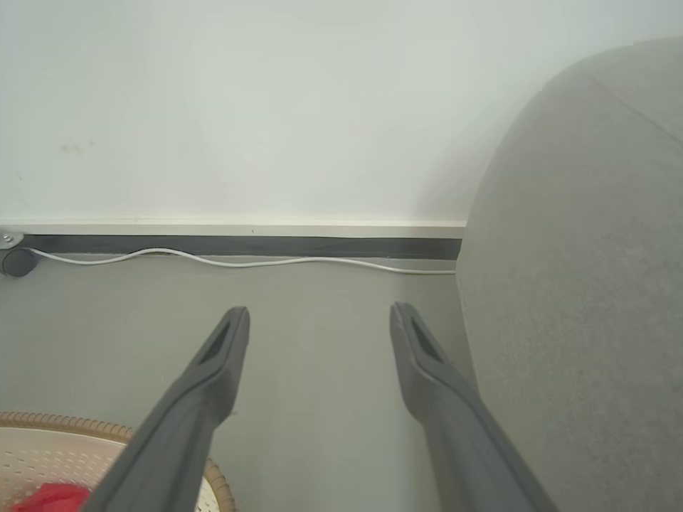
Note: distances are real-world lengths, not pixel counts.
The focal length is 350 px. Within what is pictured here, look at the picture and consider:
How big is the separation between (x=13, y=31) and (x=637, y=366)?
68.6cm

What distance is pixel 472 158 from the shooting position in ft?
1.684

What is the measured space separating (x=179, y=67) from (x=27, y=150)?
320mm

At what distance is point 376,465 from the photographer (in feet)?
1.244

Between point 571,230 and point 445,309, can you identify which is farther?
point 445,309

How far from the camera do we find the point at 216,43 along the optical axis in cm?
42.3

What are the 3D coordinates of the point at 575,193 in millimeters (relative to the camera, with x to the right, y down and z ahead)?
(136, -36, 215)

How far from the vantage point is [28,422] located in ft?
0.828

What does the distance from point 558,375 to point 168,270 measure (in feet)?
2.005

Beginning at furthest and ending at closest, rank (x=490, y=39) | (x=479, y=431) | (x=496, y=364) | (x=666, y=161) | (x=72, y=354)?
1. (x=72, y=354)
2. (x=490, y=39)
3. (x=496, y=364)
4. (x=666, y=161)
5. (x=479, y=431)

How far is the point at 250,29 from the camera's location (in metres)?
0.413

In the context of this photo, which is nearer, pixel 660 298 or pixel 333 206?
pixel 660 298

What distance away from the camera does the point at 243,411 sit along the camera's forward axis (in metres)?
0.426

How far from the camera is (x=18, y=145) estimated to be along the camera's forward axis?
1.707 ft

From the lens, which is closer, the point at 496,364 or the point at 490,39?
the point at 496,364

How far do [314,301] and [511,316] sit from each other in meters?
0.346

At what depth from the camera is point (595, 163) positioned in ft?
0.690

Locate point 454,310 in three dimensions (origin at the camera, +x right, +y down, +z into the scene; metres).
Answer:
(0.171, 0.083, 0.546)

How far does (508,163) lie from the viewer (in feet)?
1.026

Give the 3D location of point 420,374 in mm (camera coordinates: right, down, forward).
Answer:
(18, 27, 81)

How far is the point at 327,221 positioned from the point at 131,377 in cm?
38.2

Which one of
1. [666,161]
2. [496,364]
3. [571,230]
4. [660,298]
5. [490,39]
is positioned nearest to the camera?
[660,298]

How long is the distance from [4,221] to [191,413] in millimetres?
849
